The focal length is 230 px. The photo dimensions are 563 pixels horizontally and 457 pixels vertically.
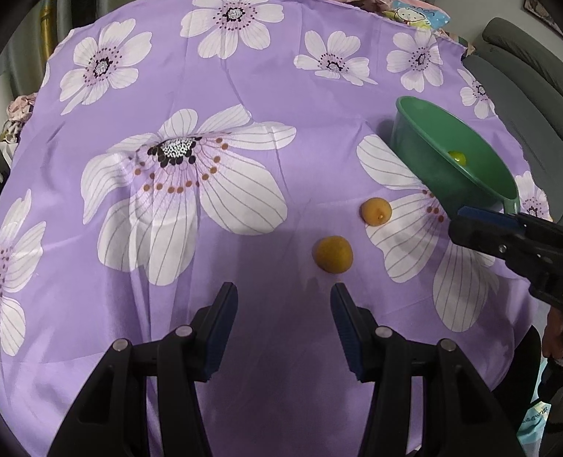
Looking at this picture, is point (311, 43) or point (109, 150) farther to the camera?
point (311, 43)

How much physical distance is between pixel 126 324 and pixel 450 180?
0.926ft

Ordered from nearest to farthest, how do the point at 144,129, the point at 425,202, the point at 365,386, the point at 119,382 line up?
1. the point at 119,382
2. the point at 365,386
3. the point at 425,202
4. the point at 144,129

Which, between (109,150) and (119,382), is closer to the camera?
(119,382)

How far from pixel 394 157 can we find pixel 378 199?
0.067 metres

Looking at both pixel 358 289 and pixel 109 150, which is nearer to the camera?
pixel 358 289

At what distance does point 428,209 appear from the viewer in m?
0.181

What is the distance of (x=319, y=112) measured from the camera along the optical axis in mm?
287

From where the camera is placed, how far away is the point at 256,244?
171 mm

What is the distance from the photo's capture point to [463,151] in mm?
266

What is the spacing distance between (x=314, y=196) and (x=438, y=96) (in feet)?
2.312

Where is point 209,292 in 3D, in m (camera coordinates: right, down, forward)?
(-0.049, 0.043, 0.145)

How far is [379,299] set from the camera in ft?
0.510

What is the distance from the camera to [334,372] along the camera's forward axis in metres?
0.122

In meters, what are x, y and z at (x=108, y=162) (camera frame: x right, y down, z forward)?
(-0.159, -0.061, 0.157)

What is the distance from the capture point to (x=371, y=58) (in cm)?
49.0

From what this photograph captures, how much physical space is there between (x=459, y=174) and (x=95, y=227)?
0.312 m

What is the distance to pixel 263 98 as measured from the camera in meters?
0.305

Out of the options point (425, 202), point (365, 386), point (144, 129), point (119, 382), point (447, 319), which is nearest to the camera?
point (119, 382)

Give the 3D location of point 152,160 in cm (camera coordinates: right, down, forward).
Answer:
(-11.6, -6.1, 17.4)

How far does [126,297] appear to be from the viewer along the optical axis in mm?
115

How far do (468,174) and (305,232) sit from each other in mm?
161

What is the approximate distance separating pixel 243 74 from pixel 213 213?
0.345m
